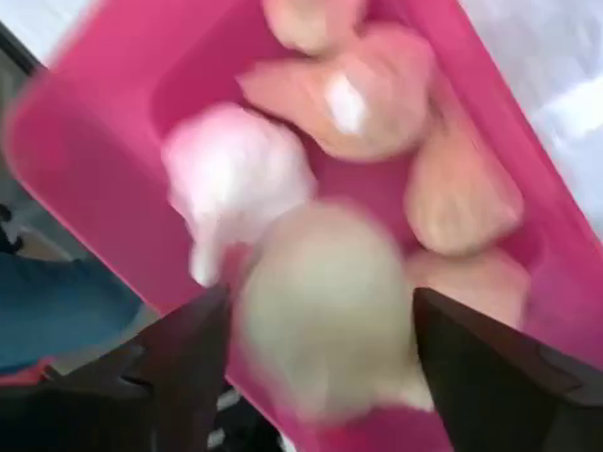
**Question:** Distance of the pale garlic near <331, 310> from the lens?
**Answer:** 10.1 cm

**Question:** Distance of the surface at <437, 281> from the lens?
**Answer:** 14.7 cm

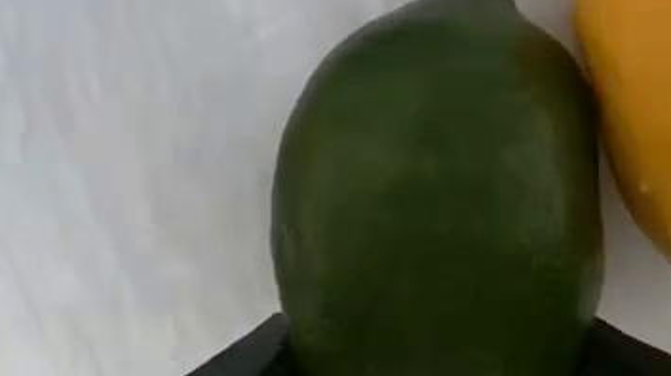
**Question:** Distance of the dark green lime near <434, 215> from the lens?
**Answer:** 8.0 cm

**Question:** Distance of the surface at <512, 145> from the lens?
**Answer:** 7.8 cm

